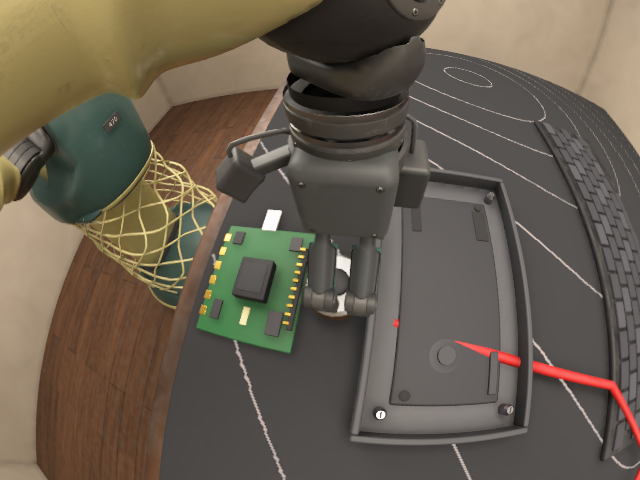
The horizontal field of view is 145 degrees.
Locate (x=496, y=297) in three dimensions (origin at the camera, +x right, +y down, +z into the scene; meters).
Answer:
(0.246, 0.080, 0.288)

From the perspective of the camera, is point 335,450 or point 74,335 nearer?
point 335,450

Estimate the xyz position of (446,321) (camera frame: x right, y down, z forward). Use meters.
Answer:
(0.162, 0.104, 0.285)

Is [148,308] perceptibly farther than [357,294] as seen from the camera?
Yes

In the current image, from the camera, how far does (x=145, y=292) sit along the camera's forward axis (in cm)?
118.1

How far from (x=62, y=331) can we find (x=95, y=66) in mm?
2245

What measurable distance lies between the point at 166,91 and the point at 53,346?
8.971 feet

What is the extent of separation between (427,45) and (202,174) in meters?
1.991

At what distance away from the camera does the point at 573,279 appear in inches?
11.33

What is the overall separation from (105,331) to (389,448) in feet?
5.407

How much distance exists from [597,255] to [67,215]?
133.3cm

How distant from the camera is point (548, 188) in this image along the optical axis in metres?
0.387

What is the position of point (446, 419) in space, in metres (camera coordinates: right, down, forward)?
(0.153, 0.218, 0.226)

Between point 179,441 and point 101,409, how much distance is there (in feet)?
4.546

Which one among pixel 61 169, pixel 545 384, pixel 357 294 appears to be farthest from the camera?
pixel 61 169

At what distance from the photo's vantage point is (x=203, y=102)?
7.229 feet

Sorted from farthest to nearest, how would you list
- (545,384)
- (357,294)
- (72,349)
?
(72,349) → (545,384) → (357,294)

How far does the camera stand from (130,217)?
79.1 cm

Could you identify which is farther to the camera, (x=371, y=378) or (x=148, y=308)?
(x=148, y=308)

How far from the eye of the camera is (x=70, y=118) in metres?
0.315

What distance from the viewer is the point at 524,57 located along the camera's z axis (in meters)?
1.212

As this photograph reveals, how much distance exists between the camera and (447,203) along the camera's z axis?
1.222ft

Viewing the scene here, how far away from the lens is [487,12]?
3.396 feet
